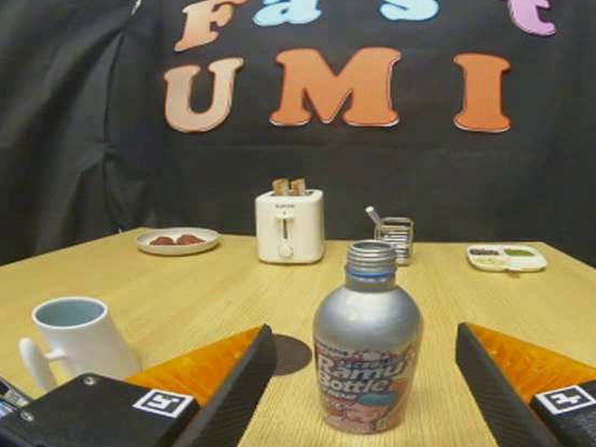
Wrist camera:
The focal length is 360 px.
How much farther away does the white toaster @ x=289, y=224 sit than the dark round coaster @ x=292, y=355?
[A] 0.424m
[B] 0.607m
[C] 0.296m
C
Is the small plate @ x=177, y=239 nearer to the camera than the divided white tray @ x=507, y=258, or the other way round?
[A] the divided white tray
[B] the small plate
A
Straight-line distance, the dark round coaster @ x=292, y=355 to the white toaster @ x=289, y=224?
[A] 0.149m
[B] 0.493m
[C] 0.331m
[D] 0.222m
C
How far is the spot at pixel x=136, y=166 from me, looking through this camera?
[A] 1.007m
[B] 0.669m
A
